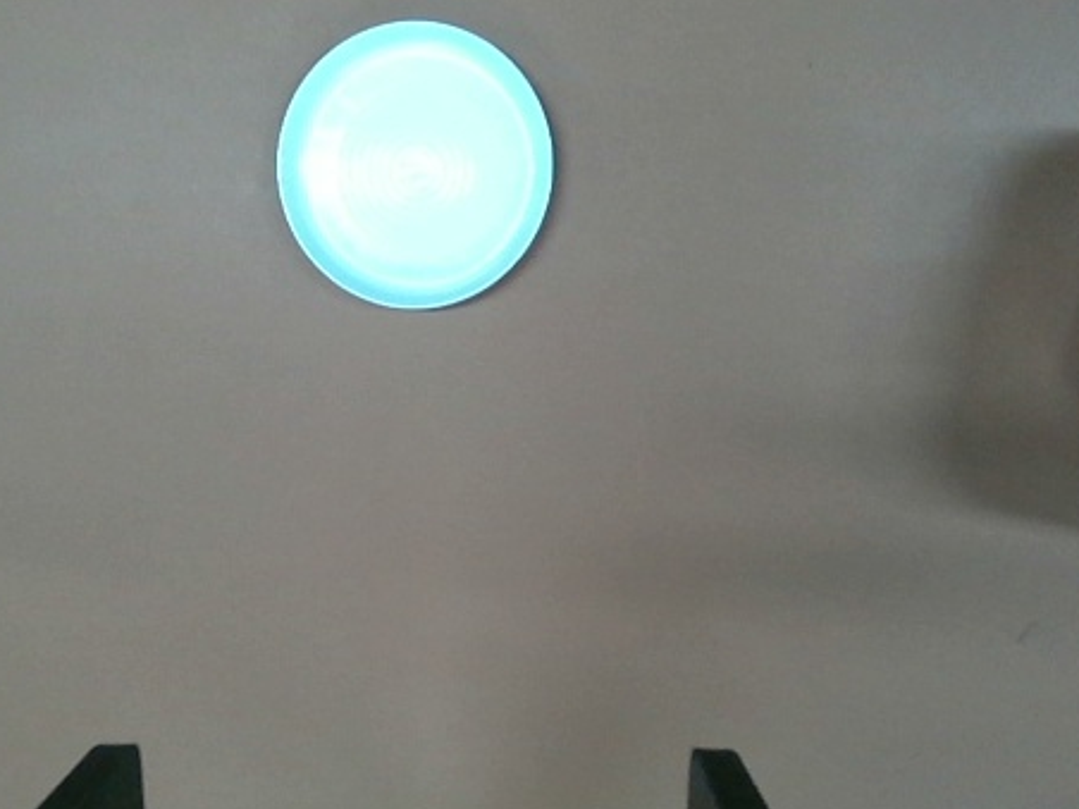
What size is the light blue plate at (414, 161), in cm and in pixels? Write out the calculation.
Real size ~ 18.5 cm
Edges: (316, 263), (515, 64)
Size in the image = sqrt((515 - 316)**2 + (263 - 64)**2) = 281 px
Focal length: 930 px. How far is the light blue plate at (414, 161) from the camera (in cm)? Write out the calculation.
Depth = focal length * real size / size in the image = 930 * 18.5 / 281 = 61.2 cm
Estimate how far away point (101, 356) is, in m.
0.675
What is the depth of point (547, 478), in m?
0.663
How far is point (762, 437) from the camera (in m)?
0.643
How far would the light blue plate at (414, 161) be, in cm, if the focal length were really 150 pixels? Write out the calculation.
Depth = focal length * real size / size in the image = 150 * 18.5 / 281 = 9.9 cm
